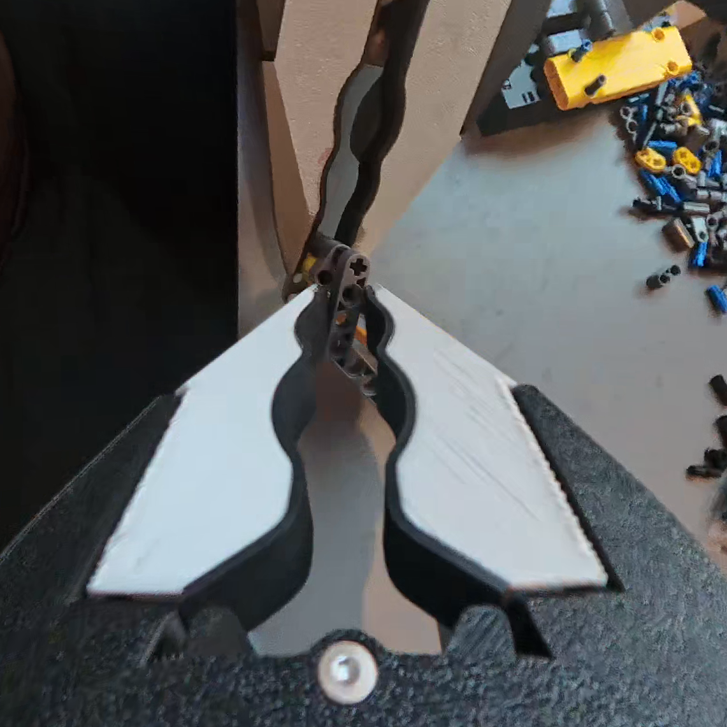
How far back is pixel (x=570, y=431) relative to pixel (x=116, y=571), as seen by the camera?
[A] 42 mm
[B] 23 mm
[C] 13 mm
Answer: B
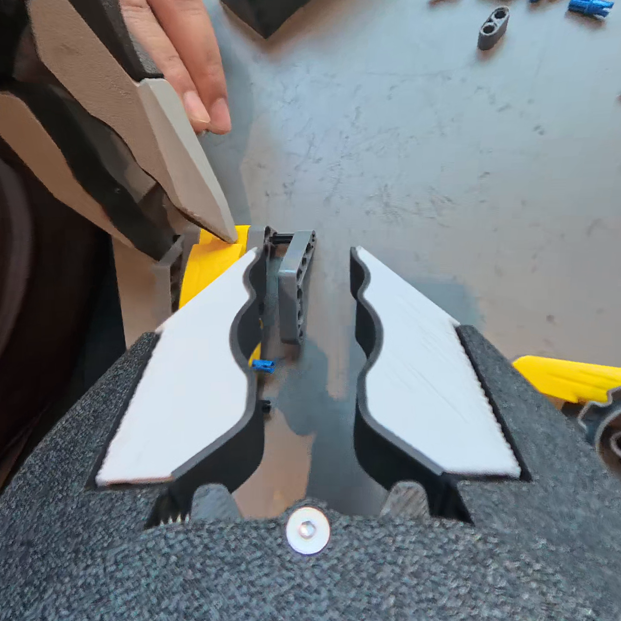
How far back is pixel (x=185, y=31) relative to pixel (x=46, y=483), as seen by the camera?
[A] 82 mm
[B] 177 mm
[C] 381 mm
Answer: A
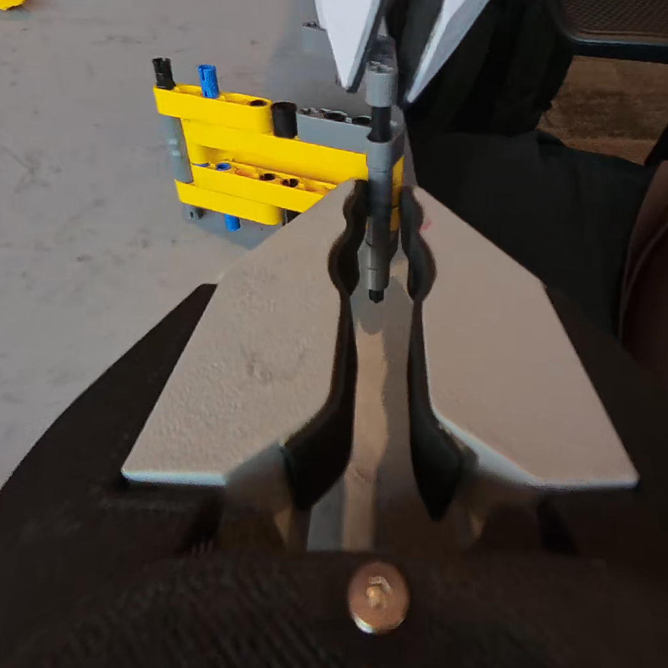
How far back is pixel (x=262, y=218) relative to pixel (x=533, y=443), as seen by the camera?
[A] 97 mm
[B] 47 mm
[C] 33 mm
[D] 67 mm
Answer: A
